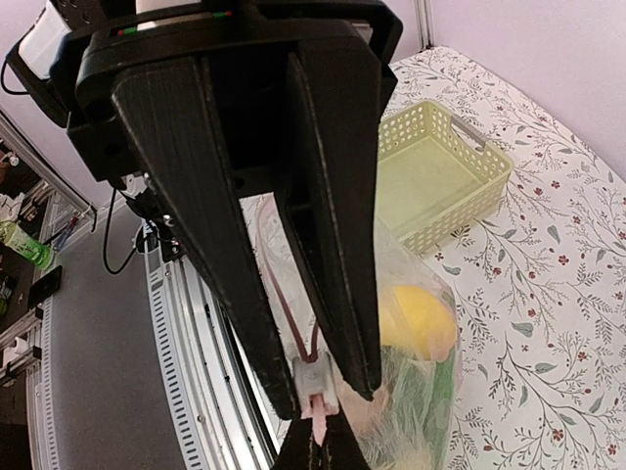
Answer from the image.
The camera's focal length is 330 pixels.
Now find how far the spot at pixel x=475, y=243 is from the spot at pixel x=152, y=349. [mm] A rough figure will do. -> ~547 mm
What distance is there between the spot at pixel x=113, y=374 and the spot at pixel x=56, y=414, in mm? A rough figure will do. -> ~208 mm
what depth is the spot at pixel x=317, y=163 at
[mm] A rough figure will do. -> ~66 mm
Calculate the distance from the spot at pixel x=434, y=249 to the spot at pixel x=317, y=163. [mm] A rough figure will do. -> ~436 mm
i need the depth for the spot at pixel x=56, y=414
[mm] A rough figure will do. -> ~471 mm
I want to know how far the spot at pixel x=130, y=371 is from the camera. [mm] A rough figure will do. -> ~486 mm
